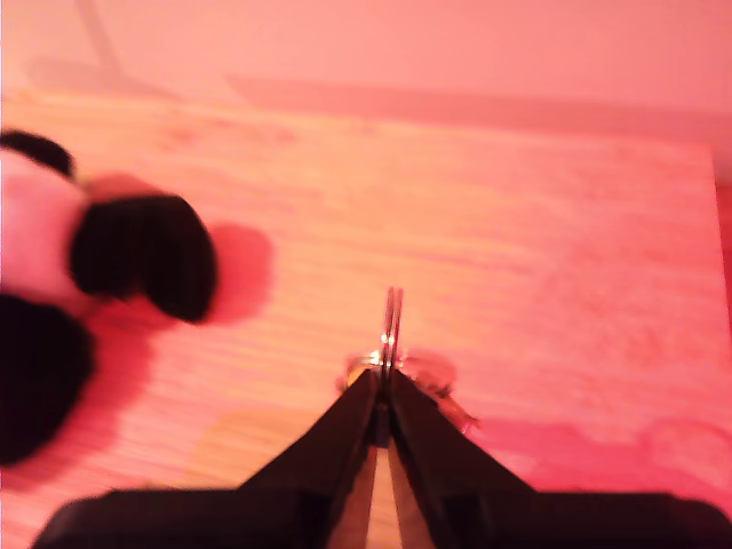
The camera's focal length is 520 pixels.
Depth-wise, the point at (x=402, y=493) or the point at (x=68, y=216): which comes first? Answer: The point at (x=402, y=493)
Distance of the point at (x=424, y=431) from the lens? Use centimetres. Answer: 9.6 centimetres
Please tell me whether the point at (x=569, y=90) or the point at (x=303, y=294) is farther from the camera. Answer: The point at (x=569, y=90)
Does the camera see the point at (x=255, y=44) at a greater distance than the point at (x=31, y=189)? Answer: Yes
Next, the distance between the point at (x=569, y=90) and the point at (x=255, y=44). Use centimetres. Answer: 27.1 centimetres
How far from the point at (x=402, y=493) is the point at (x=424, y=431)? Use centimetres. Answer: 1.6 centimetres
